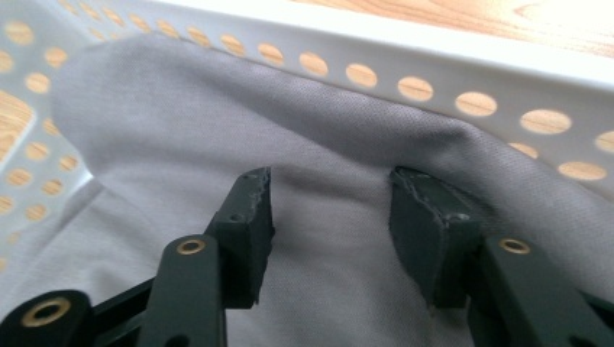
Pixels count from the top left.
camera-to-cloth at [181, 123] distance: 12.3 centimetres
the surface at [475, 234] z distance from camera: 6.8 centimetres
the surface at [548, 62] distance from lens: 5.6 centimetres
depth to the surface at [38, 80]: 13.9 centimetres
